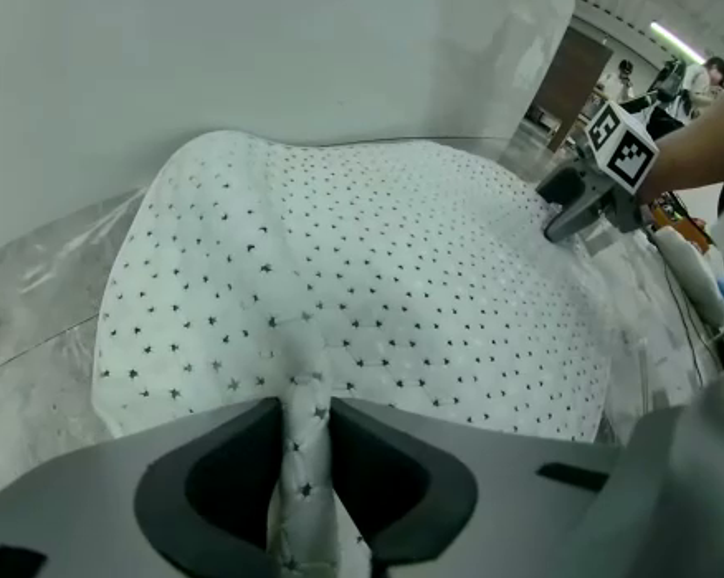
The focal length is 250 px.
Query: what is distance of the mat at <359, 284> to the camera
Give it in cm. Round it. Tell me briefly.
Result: Its depth is about 15 cm.
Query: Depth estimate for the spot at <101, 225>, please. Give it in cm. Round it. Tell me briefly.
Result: 11 cm from the camera.
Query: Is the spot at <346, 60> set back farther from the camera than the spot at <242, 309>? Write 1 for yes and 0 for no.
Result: 1
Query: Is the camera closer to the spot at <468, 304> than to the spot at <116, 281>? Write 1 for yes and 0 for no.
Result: 0
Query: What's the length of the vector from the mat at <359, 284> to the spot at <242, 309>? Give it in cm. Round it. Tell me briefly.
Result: Estimated: 7 cm.
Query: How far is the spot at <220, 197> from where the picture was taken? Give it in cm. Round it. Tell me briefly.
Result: That's 13 cm.
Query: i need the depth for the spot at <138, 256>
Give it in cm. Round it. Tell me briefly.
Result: Depth: 11 cm.
